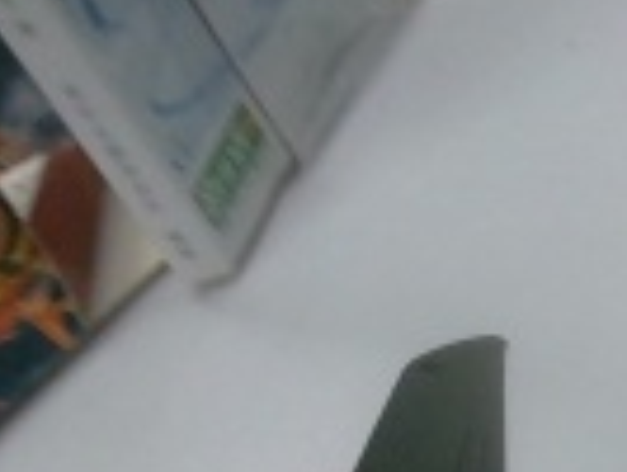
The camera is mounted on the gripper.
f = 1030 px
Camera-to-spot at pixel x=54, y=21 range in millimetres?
282 mm
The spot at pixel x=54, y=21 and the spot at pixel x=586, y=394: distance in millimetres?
160 mm
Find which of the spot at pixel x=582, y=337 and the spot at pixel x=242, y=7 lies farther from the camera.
the spot at pixel x=242, y=7
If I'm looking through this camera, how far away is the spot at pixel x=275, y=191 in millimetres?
351 mm
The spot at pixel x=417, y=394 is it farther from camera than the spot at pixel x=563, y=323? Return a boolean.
false
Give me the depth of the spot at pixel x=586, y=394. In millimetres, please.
223 mm
